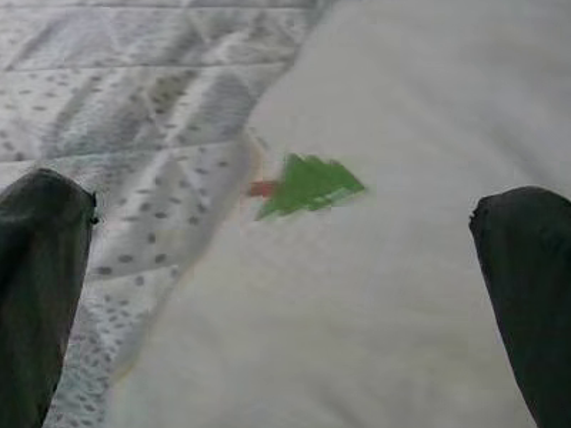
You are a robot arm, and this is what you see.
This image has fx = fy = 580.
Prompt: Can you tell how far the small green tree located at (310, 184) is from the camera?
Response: Roughly 24.6cm.

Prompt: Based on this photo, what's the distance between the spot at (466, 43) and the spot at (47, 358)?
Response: Roughly 26.1cm.

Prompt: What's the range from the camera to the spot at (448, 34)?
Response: Roughly 29.7cm.

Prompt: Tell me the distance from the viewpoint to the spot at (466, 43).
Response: Roughly 28.8cm.

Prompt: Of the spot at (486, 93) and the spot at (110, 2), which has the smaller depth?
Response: The spot at (486, 93).

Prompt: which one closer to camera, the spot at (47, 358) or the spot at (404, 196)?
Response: The spot at (47, 358).

